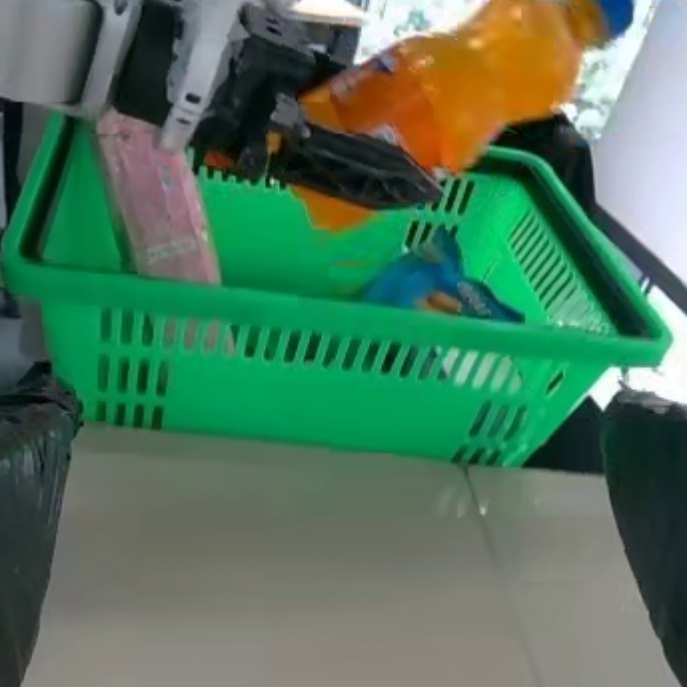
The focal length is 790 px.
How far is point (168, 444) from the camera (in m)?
0.50
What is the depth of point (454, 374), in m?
0.48
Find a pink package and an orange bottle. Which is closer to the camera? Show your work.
Pink package: pixel (152, 182), depth ~ 48.9 cm
Orange bottle: pixel (436, 96), depth ~ 30.9 cm
Depths: 30.9 < 48.9
Closer to the camera: orange bottle
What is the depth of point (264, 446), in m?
0.51
